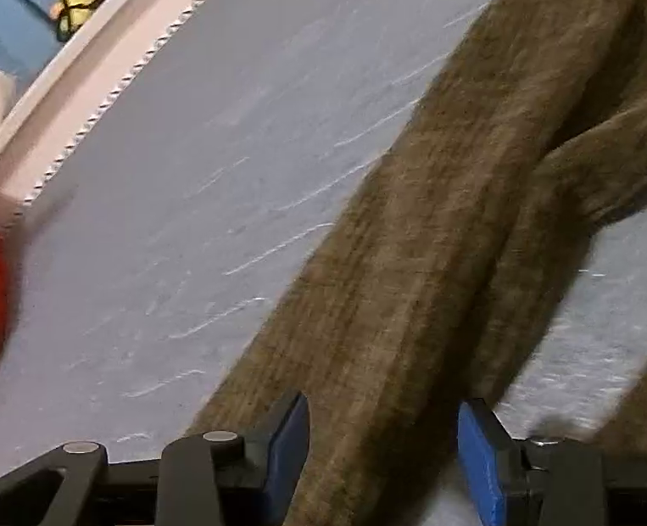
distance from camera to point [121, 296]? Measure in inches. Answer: 19.5
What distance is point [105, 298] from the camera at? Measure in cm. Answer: 52.0
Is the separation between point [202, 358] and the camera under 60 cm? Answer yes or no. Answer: yes
